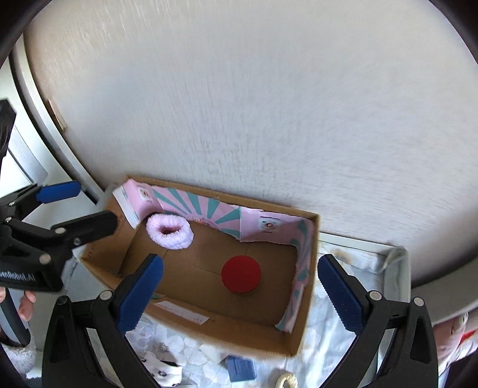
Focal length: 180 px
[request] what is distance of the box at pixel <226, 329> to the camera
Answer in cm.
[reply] ~16.5 centimeters
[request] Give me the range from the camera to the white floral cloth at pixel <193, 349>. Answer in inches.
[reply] ~7.5 inches
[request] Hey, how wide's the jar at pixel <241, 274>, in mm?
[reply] ~49 millimeters
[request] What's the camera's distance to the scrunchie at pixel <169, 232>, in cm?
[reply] ~26.9 centimeters
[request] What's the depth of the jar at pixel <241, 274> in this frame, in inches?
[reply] ~8.4 inches
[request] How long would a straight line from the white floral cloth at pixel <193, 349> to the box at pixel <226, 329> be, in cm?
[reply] ~8.8 centimeters
